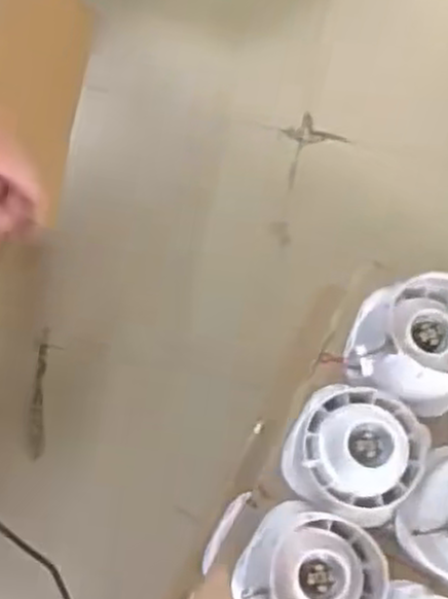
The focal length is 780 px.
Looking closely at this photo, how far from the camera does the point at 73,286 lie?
1.32 m

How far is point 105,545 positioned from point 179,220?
0.59 metres

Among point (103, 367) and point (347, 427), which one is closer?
point (347, 427)

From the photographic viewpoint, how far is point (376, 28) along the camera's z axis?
5.492 feet

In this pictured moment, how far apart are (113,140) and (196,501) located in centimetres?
64.4

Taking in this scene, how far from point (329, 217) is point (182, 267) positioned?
296mm

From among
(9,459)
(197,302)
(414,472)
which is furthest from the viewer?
(197,302)

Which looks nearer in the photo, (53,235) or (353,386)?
(353,386)

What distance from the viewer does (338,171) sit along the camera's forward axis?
4.944 ft

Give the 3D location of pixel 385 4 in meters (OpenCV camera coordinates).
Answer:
(0.325, -0.592, 1.690)

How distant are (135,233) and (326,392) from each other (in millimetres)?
637

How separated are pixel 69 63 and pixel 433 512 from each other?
2.636 feet

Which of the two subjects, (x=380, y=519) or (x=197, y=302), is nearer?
(x=380, y=519)

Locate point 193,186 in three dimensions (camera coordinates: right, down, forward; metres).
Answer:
(-0.057, -0.202, 1.449)

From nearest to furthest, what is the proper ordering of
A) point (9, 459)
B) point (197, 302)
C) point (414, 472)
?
point (414, 472), point (9, 459), point (197, 302)

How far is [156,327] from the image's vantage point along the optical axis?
4.418ft

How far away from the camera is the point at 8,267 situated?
128.7 cm

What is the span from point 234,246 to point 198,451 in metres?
0.39

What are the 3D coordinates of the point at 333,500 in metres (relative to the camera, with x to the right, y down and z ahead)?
(0.112, 0.206, 0.794)

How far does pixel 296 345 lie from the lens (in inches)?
55.43

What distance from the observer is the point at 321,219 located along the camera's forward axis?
1480 mm

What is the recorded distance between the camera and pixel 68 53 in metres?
1.16

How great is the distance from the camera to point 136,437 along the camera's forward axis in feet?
4.17
